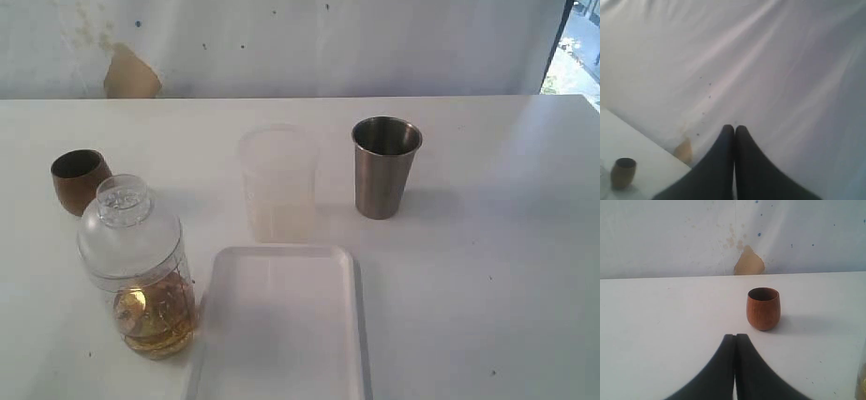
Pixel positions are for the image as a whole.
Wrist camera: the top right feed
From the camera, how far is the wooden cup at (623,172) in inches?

25.6 inches.

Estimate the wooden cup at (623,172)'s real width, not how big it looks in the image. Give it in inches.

3.0 inches.

